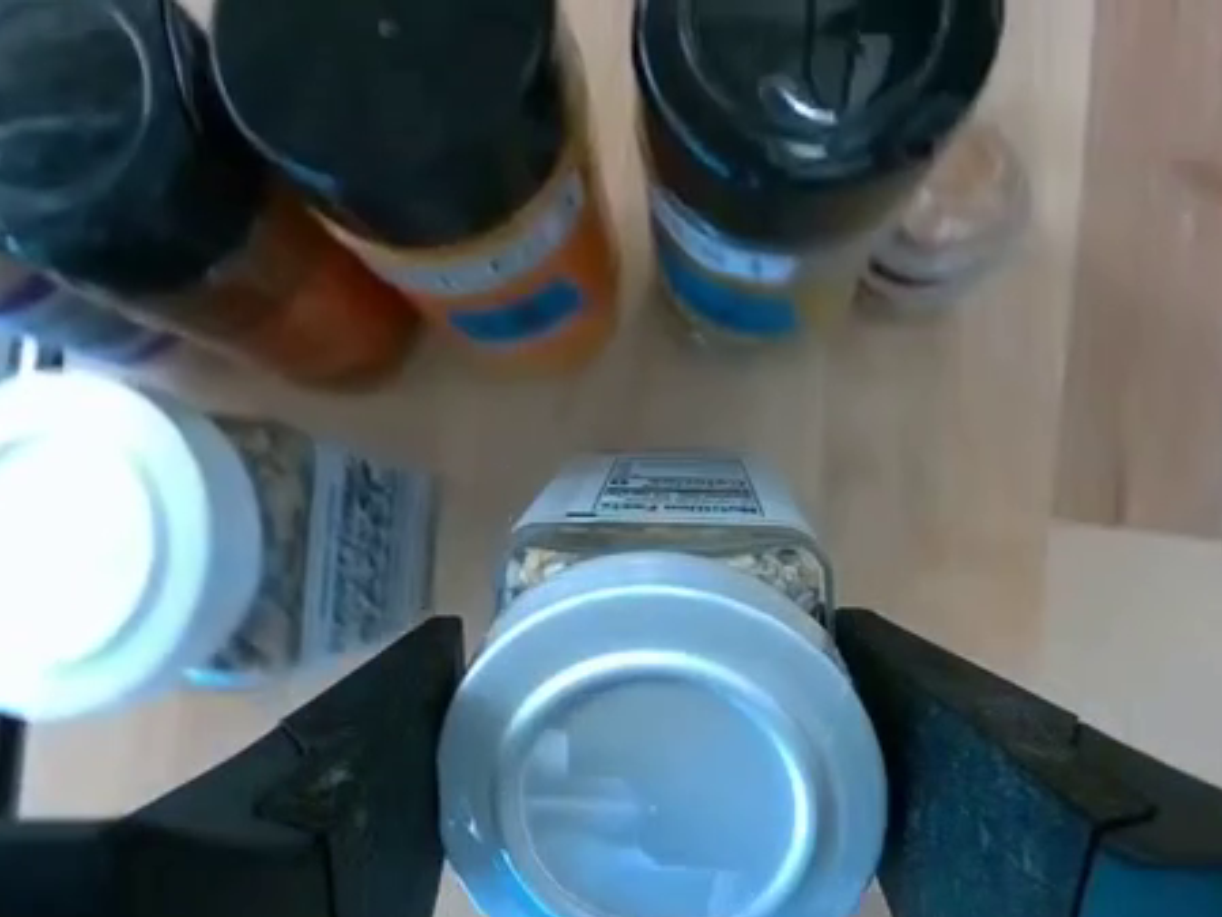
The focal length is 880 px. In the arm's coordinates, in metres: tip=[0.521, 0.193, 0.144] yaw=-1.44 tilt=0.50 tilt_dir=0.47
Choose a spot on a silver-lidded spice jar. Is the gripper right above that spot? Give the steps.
Silver-lidded spice jar: at (662, 763)
Going straight down, the gripper lands at: (643, 650)
Gap right in the image ≈ 0.004 m
Gap up in the image ≈ -0.009 m
Image right, in the arm's axes = (cos(yaw), sin(yaw)) = (cos(-1.44), sin(-1.44)) = (0.130, -0.991)
Image up, in the arm's axes = (-sin(yaw), cos(yaw)) = (0.991, 0.130)
Move = gap right * image right + gap up * image up = 0.004 * (0.130, -0.991) + (-0.009) * (0.991, 0.130) = (-0.008, -0.005) m
New position = tip + move = (0.521, 0.193) + (-0.008, -0.005) = (0.513, 0.188) m
Length of the move = sqrt((-0.008)^2 + (-0.005)^2) = 0.009 m
Lined up (within 0.02 m)? 0.009 < 0.02, so yes
